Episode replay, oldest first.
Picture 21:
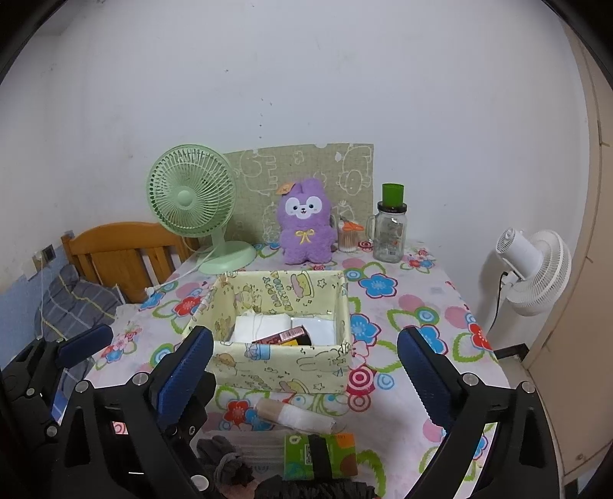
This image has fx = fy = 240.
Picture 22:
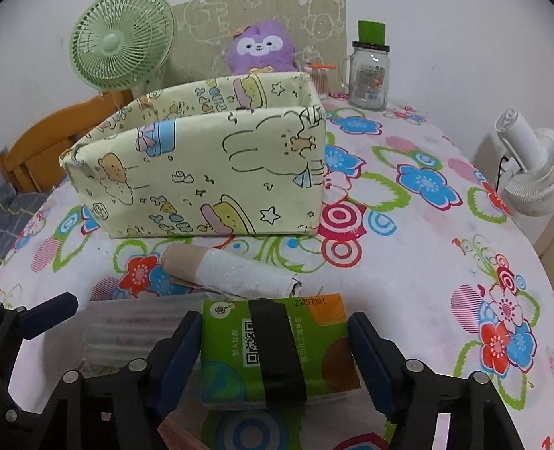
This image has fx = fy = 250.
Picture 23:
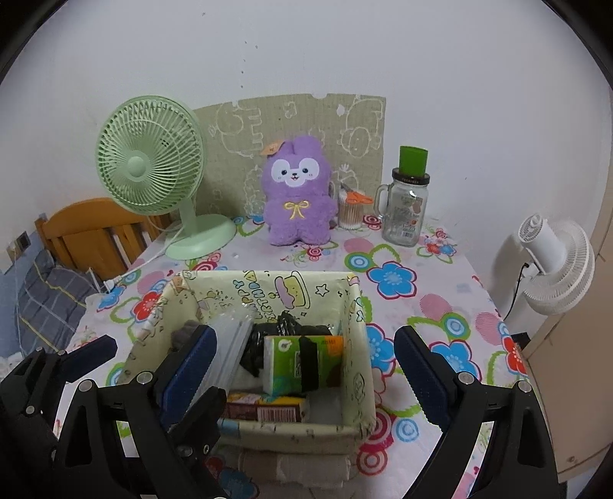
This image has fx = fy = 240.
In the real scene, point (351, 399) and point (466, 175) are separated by 22.9 inches, point to point.
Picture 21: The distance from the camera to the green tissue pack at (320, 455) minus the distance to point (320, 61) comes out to -11.0 inches.
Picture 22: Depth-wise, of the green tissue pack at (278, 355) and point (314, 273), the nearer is the green tissue pack at (278, 355).
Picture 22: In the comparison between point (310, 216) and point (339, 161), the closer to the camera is point (310, 216).
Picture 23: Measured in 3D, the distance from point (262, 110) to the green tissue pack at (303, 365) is 19.1 inches.
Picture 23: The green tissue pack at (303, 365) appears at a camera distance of 7.5 inches.
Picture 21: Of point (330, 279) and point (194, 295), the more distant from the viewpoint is point (194, 295).
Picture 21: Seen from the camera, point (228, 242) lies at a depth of 26.9 inches.
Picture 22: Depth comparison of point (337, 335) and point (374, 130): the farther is point (374, 130).
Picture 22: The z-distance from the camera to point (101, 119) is 21.5 inches.
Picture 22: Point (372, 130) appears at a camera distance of 13.6 inches.
